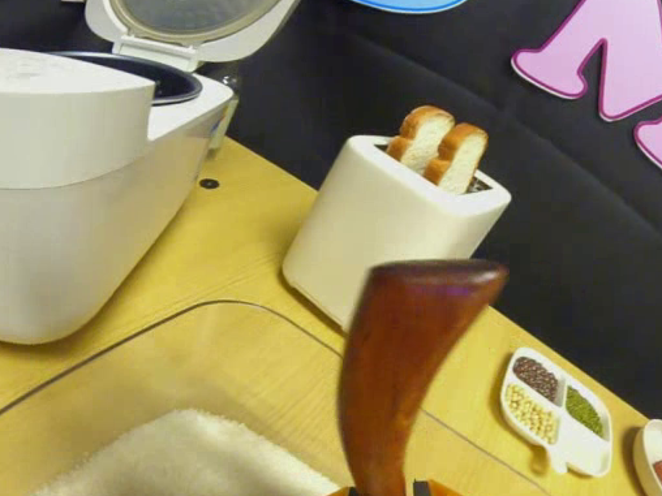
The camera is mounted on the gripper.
The wooden spoon @ (398,348) further away than the point at (409,3)? Return a boolean.
False
The point at (345,279) further away than the point at (216,199)? Return a boolean.
False
The point at (128,331) further away than the white holder @ (378,225)? Return a boolean.
False
The point at (362,56) further away than the point at (314,289)? Return a boolean.
True
What's the 3D distance the white holder @ (378,225) to the wooden spoon @ (398,348)? I need it in cm. Roughly is fine. Digits only.
24
For this image, determine the depth of the point at (639,188). I need it in cm. Roughly is fine. Digits only.
49
